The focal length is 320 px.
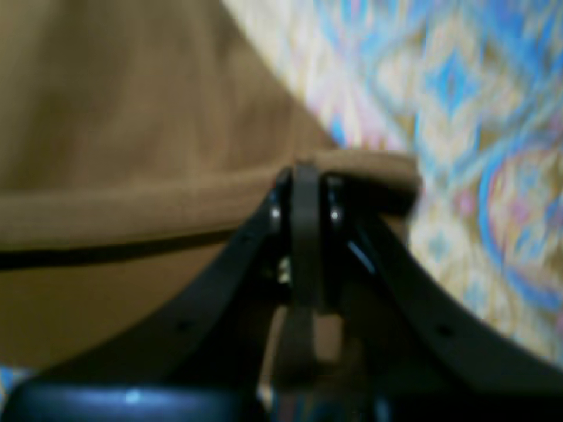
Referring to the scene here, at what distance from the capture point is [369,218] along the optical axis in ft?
0.293

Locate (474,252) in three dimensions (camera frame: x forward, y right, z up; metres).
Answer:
(0.156, 0.099, -0.021)

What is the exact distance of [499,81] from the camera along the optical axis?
0.176 m

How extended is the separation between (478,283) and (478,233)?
0.083 feet

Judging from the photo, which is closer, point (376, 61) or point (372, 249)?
point (372, 249)

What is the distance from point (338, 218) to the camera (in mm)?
93

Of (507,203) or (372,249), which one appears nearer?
(372,249)

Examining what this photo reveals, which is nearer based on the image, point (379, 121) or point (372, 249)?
point (372, 249)

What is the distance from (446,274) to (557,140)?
103 millimetres

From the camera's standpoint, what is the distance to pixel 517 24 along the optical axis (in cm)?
18.5

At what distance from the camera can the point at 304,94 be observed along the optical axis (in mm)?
182

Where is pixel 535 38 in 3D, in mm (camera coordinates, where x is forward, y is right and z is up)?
(182, 156, 106)

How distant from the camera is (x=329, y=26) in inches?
7.53

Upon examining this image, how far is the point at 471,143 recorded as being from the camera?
0.169 metres

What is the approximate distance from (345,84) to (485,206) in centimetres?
10.2

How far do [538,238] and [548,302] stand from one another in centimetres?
3.2

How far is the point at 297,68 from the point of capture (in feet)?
0.609

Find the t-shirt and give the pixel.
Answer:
[114, 146]
